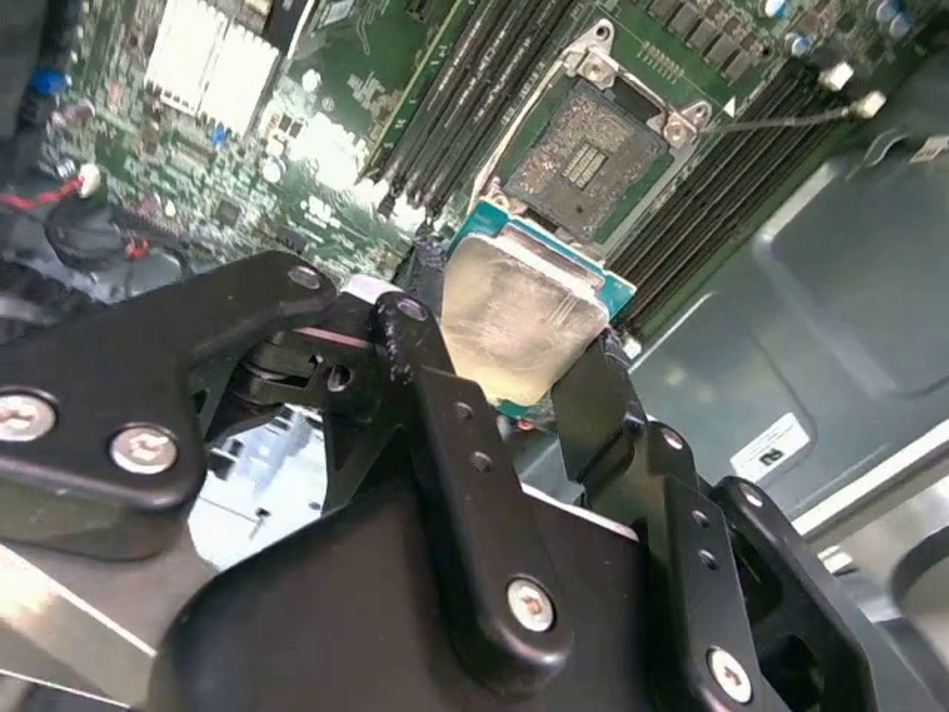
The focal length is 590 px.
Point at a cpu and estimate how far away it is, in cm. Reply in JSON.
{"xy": [522, 315], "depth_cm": 14.4}
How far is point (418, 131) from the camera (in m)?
0.260
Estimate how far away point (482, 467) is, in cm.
7.9
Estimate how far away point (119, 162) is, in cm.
27.3
